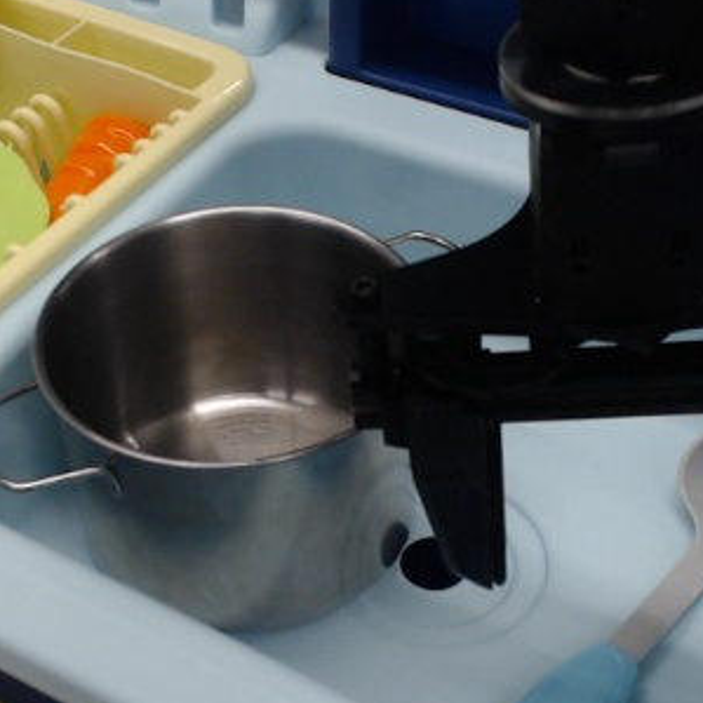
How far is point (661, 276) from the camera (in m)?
0.237
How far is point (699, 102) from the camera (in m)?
0.208
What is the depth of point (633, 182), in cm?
22.6
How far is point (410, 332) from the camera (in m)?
0.267
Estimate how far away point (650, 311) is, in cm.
24.2
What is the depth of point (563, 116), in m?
0.213
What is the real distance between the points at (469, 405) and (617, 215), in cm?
4.7
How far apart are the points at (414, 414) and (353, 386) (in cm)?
1.6
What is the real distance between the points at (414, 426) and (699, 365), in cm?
5.3
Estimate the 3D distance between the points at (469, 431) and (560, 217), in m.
0.046
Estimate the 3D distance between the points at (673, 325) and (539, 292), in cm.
2.4
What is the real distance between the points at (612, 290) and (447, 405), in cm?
3.6
